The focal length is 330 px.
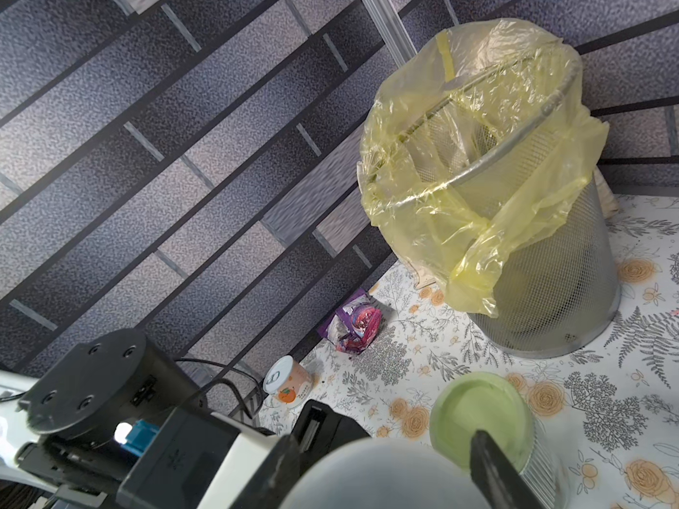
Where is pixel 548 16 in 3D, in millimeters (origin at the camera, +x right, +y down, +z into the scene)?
(300, -318, 442)

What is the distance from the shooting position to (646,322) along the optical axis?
0.33m

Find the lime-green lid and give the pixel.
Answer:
(479, 426)

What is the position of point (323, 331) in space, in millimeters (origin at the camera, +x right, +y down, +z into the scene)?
(-31, 160, 727)

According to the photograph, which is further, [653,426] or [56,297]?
[56,297]

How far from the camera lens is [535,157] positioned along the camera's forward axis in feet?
0.78

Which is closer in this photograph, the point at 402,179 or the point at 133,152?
the point at 402,179

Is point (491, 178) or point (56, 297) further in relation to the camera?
point (56, 297)

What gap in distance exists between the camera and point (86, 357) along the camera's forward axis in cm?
20.4

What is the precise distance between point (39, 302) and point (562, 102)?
31.37 inches

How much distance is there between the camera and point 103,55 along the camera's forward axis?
573 millimetres

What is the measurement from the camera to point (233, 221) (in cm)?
68.6

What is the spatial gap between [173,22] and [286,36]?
0.607 ft

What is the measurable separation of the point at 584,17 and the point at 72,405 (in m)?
0.63

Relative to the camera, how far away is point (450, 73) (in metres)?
0.40

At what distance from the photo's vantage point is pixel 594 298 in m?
0.33

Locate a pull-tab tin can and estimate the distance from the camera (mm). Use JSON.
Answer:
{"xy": [287, 382], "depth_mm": 625}

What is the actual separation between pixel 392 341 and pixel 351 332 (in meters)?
0.10

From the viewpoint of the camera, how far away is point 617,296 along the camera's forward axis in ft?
1.15
